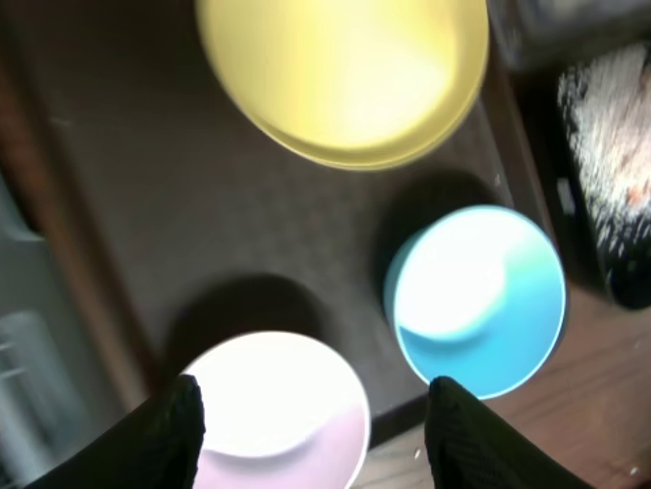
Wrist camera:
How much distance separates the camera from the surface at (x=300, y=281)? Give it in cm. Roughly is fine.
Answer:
29
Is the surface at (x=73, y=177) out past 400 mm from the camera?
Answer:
No.
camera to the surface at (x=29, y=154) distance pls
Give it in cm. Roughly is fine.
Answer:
24
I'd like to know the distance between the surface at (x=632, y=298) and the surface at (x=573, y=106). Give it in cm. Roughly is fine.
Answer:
15
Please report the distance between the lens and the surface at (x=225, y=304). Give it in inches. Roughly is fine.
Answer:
11
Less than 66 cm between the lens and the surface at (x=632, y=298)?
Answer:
Yes.
